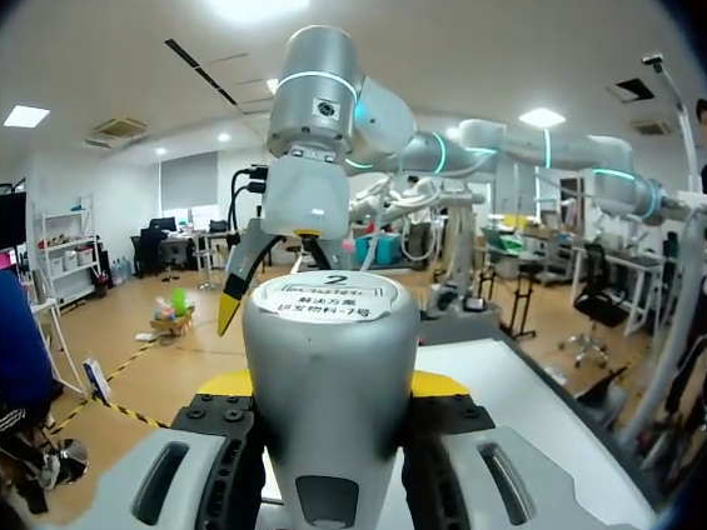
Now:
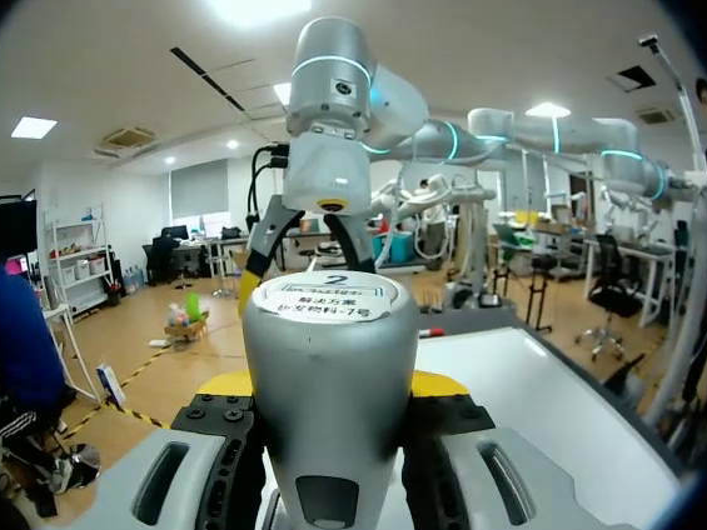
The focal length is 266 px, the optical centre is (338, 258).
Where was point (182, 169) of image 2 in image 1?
[172, 160]
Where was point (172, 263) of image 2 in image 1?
[159, 255]
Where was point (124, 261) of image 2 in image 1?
[112, 253]
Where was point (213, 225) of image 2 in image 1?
[201, 218]
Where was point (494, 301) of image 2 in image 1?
[479, 305]
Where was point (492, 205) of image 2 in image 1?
[480, 209]
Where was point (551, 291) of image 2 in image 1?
[536, 296]
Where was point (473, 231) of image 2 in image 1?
[461, 234]
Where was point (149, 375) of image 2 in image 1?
[135, 369]
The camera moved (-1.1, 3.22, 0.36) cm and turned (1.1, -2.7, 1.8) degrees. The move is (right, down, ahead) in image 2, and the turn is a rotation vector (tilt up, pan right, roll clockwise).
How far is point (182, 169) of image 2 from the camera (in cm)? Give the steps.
Same point in image 1: (172, 160)
Lens distortion: too large to triangulate
Depth ≈ 479.7 cm
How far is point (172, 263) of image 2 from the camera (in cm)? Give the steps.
Same point in image 1: (159, 255)
Lens distortion: too large to triangulate
Depth ≈ 456.9 cm
